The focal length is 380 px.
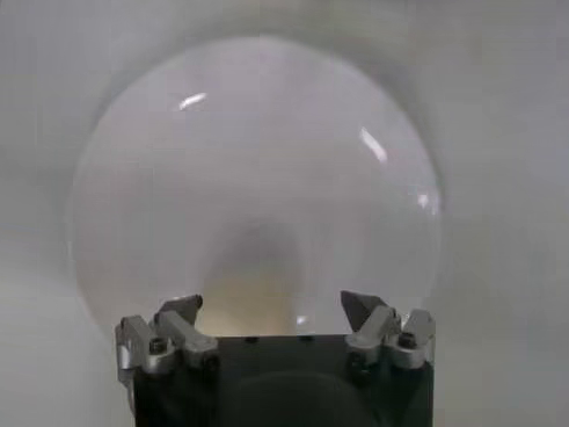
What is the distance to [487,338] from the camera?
0.360 m

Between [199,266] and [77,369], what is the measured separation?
5.44 inches

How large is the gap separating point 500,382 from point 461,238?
0.137 m

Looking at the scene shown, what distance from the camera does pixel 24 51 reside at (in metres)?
0.329

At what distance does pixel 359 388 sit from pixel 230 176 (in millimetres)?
238

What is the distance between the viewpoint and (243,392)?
0.422ft

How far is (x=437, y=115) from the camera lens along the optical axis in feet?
1.215

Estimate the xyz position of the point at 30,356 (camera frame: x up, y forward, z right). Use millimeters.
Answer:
(-123, 312, -219)

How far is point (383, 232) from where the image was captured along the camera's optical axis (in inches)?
13.68

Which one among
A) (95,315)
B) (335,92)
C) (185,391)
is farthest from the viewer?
(335,92)

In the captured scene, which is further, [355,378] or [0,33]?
[0,33]

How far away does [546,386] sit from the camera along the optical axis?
1.196 ft

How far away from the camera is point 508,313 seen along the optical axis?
364mm

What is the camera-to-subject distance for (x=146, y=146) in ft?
1.058

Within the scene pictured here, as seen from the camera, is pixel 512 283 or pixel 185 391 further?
pixel 512 283

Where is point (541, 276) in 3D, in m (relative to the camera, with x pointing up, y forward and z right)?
(-0.060, 0.371, 0.242)

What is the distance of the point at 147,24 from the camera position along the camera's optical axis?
345mm

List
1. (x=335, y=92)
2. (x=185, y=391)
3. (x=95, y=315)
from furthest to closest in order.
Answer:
(x=335, y=92), (x=95, y=315), (x=185, y=391)

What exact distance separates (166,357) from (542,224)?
375mm

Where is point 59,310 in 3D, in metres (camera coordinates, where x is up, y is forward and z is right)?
(-0.084, 0.318, -0.196)

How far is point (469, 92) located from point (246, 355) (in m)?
0.342

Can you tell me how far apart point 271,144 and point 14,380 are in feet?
0.991
